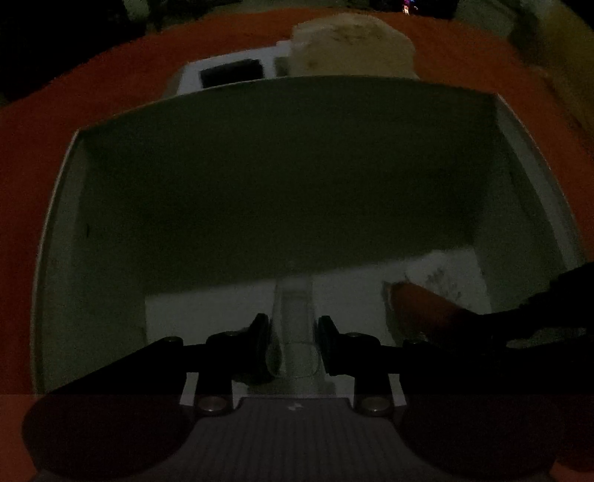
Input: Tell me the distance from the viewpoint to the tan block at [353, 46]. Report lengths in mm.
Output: It's 227 mm away.
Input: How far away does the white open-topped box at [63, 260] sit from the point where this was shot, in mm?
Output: Approximately 121 mm.
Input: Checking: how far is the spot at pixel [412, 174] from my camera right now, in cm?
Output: Close to 25 cm.
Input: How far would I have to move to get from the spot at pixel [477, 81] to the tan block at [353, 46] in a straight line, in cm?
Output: My estimate is 35 cm.
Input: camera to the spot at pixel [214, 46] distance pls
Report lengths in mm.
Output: I'd say 400 mm.
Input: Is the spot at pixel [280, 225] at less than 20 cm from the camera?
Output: no
